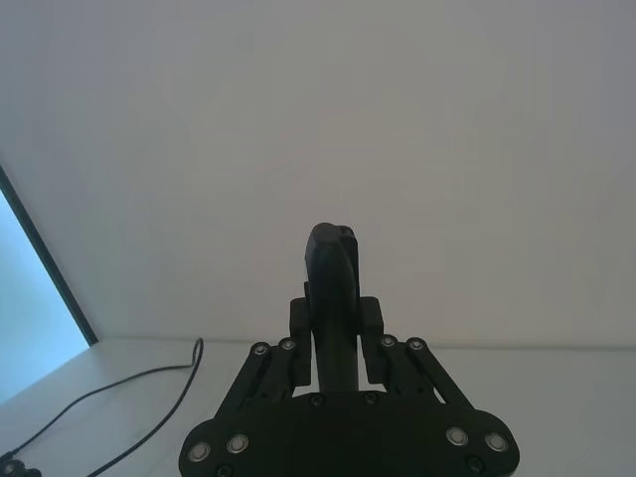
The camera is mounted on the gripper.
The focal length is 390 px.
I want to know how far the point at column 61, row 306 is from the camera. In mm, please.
954 mm
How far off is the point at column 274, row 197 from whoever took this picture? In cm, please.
54.7 cm
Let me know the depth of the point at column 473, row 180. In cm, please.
42.4 cm
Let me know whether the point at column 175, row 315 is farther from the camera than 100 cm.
no
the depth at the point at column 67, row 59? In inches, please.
24.0 in
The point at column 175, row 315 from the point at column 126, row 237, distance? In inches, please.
7.0 in
